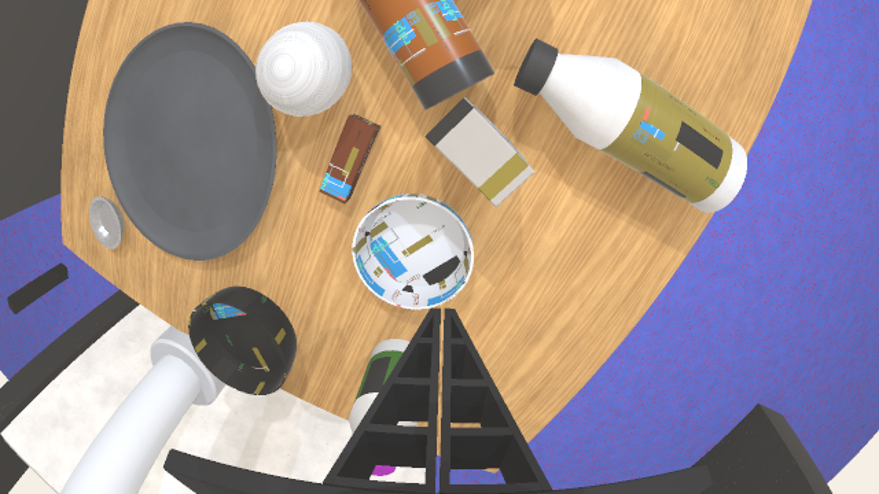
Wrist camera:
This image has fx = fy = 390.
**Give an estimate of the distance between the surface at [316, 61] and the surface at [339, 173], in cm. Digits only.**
7.8

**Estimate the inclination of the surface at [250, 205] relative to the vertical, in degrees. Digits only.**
69

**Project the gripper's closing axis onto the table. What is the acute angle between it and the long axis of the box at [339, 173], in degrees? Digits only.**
65

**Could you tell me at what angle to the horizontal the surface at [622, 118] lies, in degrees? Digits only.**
13

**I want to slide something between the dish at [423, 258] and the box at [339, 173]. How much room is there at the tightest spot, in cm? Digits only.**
1.7

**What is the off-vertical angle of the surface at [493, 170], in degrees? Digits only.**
90

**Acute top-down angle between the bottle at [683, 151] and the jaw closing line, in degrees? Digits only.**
21

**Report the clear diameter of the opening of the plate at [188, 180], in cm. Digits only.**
18.2

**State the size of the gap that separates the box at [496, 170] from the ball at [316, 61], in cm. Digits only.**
5.6

